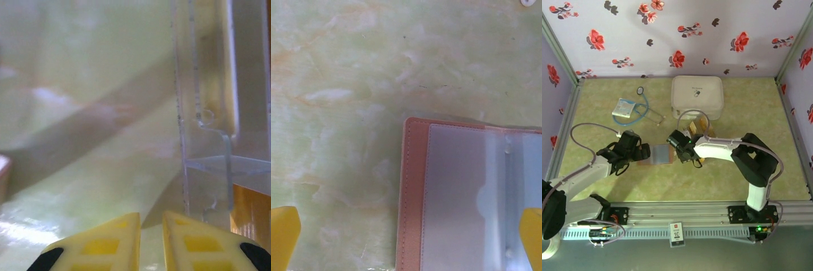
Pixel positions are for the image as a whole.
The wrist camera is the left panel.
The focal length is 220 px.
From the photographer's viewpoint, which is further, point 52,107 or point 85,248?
point 52,107

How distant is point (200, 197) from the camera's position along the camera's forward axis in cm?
9.7

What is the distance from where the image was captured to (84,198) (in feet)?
0.310

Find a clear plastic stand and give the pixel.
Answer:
[208, 113]

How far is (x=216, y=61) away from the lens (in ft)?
0.315

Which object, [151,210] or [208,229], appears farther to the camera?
[151,210]

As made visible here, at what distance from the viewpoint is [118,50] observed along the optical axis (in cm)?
9.3

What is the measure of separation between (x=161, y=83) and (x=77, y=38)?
0.128 feet

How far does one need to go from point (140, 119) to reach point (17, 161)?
0.053 meters

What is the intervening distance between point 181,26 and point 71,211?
0.093 metres

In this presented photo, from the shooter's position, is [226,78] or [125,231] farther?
[226,78]

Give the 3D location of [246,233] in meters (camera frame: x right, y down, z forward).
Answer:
(0.046, 0.040, 0.087)

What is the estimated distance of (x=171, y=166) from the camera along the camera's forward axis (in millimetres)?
96

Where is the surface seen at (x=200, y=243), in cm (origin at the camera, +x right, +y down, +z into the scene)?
(2.1, 3.5, 7.0)

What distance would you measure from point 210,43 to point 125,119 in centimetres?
5.1

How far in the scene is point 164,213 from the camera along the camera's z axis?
87 mm

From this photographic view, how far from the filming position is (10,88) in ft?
0.297

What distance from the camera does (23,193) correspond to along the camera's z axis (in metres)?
0.093
